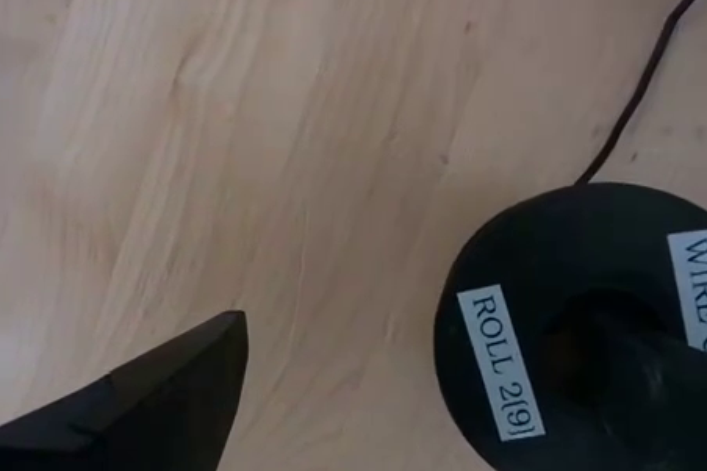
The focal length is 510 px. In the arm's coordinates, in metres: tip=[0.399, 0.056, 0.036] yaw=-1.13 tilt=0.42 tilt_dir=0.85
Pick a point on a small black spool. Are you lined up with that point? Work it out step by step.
Small black spool: pixel (573, 248)
Where the gripper would land: (422, 319)
Offset right in the picture: about 0.032 m
Offset up in the picture: about 0.019 m
Picture right, in the arm's axes = (cos(yaw), sin(yaw)) = (cos(-1.13), sin(-1.13)) = (0.427, -0.904)
Picture up, in the arm's axes = (-sin(yaw), cos(yaw)) = (0.904, 0.427)
Move = offset right * picture right + offset up * picture up = 0.032 * (0.427, -0.904) + 0.019 * (0.904, 0.427) = (0.031, -0.021) m
Goal = tip + move = (0.399, 0.056) + (0.031, -0.021) = (0.430, 0.035) m
Length of the move = sqrt(0.031^2 + (-0.021)^2) = 0.037 m
Lined up (within 0.02 m)? 0.037 >= 0.02, so no
